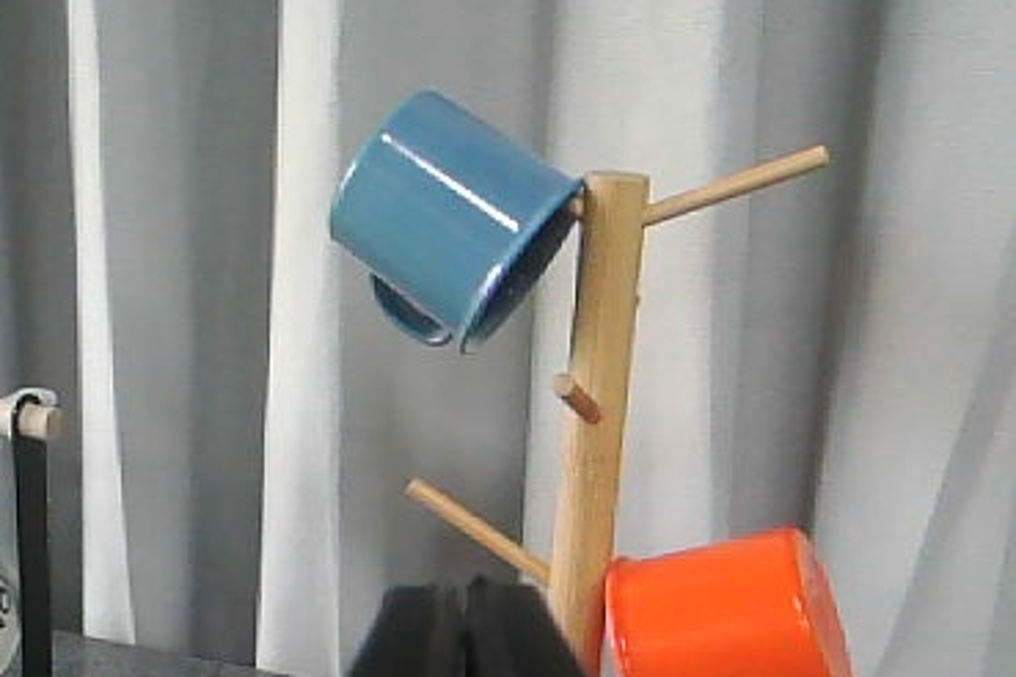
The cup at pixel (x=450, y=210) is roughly 76mm across.
